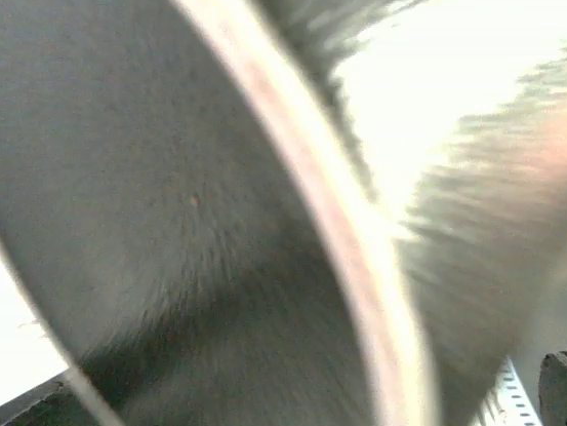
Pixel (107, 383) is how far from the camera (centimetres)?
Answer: 8.8
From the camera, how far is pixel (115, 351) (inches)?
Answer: 3.6
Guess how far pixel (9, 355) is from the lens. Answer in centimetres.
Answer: 40.2
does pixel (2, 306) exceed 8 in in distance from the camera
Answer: Yes.
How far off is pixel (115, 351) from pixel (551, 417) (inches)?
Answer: 3.5
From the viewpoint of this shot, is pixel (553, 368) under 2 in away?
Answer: No.
